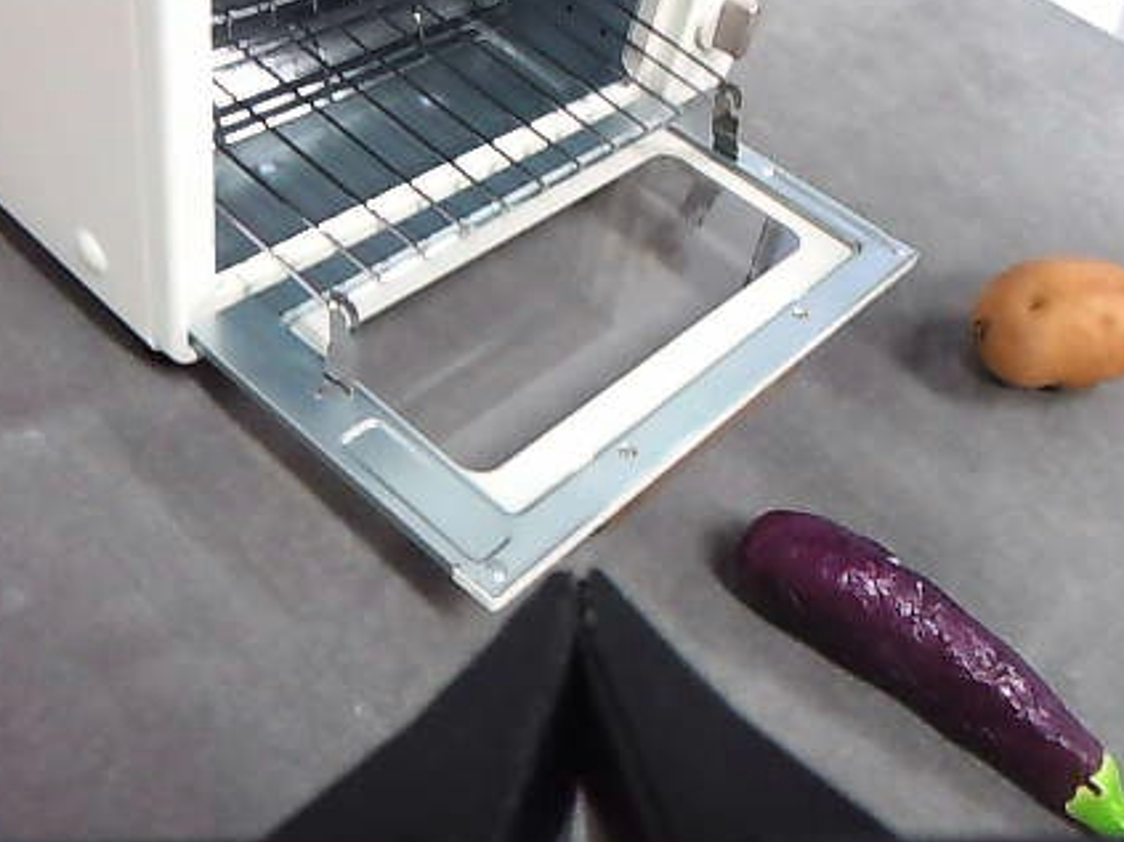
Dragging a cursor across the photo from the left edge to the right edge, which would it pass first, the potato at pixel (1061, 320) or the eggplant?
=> the eggplant
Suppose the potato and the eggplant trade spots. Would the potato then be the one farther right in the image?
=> no
